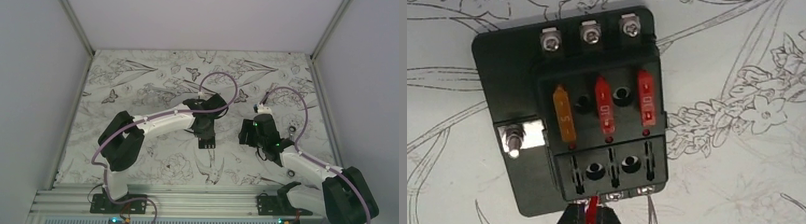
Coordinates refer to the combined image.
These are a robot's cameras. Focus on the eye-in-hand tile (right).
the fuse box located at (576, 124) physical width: 7.0 centimetres
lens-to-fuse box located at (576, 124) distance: 16.1 centimetres
